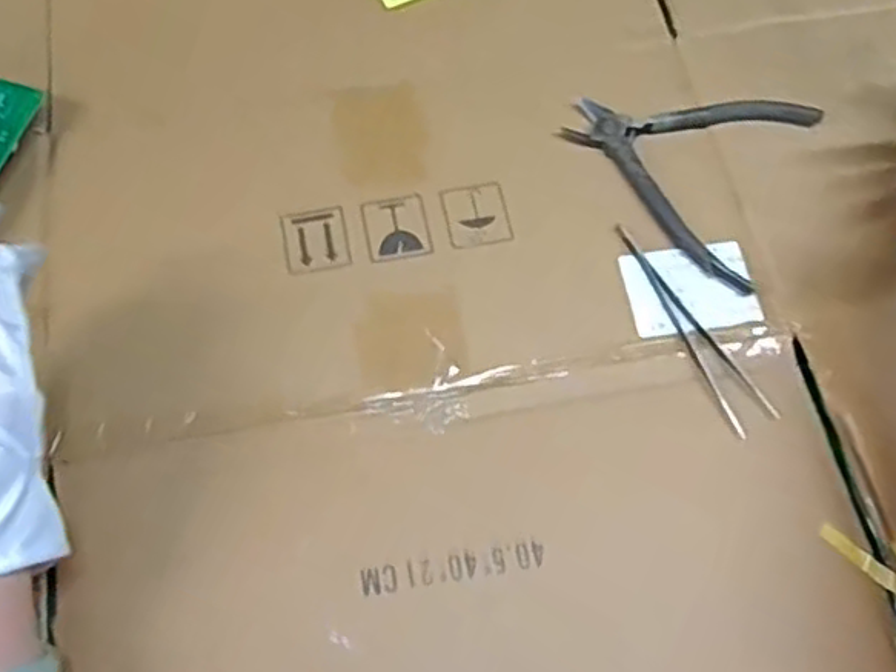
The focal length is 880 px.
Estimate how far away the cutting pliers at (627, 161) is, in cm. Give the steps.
Edge pixels: (564, 127), (815, 126)
Actual size across the line of sight ≈ 14.9 cm
Size in the image = √((815 − 564)² + (127 − 126)²) = 251 px
Depth = focal length × actual size / size in the image = 880 × 14.9 / 251 = 52.2 cm
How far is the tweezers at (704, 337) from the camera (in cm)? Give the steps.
Edge pixels: (615, 230), (773, 420)
Actual size across the line of sight ≈ 13.6 cm
Size in the image = √((773 − 615)² + (420 − 230)²) = 247 px
Depth = focal length × actual size / size in the image = 880 × 13.6 / 247 = 48.5 cm
